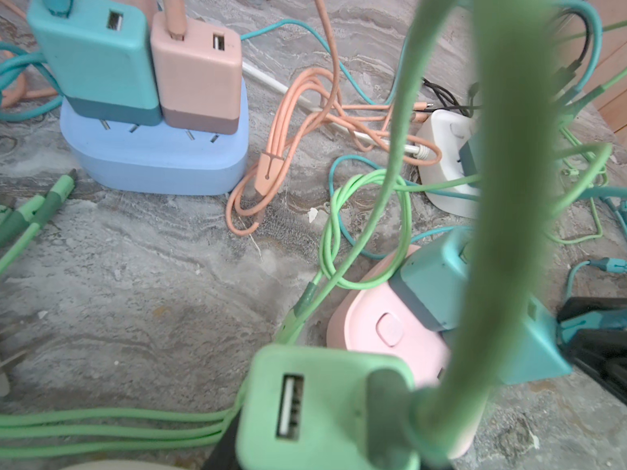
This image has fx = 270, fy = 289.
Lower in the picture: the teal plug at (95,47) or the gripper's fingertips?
In the picture, the gripper's fingertips appear lower than the teal plug at (95,47).
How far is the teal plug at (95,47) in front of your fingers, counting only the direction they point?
Around 7.9 cm forward.
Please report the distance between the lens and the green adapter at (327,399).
That's 6.2 cm.
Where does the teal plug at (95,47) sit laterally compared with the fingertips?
From here, 9.5 cm left.
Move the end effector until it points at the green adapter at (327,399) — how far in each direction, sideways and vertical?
0.1 cm right and 3.1 cm up, roughly.
